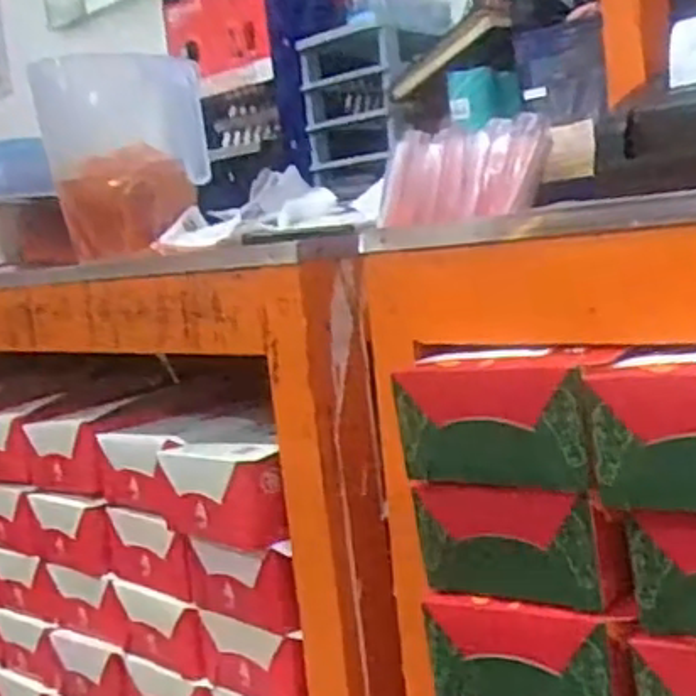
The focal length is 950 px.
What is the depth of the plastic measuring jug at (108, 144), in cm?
85.1
